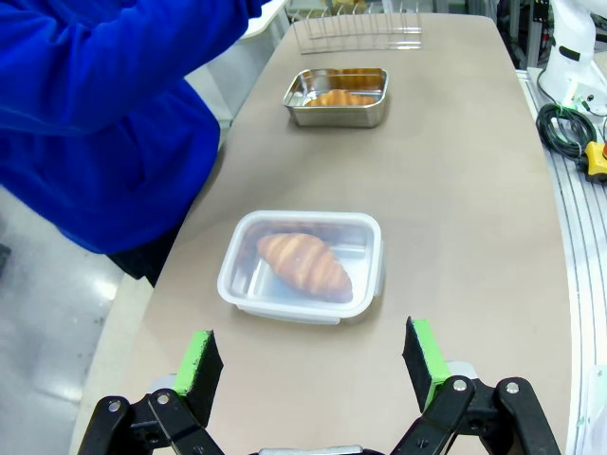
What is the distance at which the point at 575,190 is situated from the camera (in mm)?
551

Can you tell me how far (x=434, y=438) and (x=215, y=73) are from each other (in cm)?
210.7

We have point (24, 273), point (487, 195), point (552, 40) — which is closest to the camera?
point (487, 195)

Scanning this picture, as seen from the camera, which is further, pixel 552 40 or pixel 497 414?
pixel 552 40

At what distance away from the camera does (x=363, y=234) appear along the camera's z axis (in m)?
0.428

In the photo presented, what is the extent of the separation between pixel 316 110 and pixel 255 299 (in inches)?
13.36

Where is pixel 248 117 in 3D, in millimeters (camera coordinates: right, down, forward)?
(-115, -242, 687)

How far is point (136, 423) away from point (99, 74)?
328mm

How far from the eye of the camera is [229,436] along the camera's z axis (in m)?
0.359

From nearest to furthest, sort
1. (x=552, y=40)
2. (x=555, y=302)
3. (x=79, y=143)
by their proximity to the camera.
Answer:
(x=555, y=302)
(x=79, y=143)
(x=552, y=40)

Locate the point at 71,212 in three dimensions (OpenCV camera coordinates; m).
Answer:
(-0.342, -0.029, 0.426)

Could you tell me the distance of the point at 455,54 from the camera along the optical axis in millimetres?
657

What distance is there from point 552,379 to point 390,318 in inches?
8.68

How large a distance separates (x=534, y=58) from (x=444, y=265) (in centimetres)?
166.6

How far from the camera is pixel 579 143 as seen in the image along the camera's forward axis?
1.927ft

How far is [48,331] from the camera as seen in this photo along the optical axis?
1.655 metres

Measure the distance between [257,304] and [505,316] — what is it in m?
0.301

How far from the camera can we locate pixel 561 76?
0.601 meters

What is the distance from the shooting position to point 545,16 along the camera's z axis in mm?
1008

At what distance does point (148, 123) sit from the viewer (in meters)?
0.476

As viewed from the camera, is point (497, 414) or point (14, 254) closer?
point (497, 414)

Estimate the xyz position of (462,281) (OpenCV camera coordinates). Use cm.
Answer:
(19.9, 6.1, 39.8)

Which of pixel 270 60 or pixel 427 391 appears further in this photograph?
pixel 270 60
